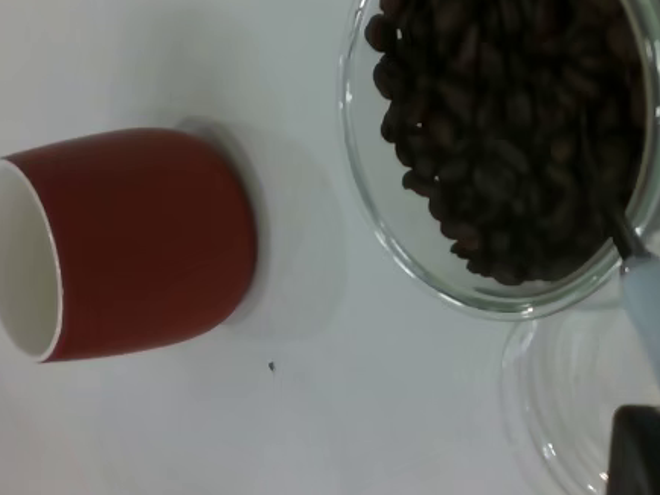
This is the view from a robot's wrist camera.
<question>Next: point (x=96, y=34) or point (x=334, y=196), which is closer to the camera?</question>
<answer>It looks like point (x=334, y=196) is nearer.</answer>
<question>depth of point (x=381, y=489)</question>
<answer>Approximately 0.361 metres.</answer>
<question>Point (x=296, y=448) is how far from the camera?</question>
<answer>About 0.400 metres from the camera.</answer>
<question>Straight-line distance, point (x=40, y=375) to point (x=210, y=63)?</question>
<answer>Just about 0.296 metres.</answer>
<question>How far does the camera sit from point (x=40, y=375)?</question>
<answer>Roughly 0.603 metres from the viewpoint.</answer>
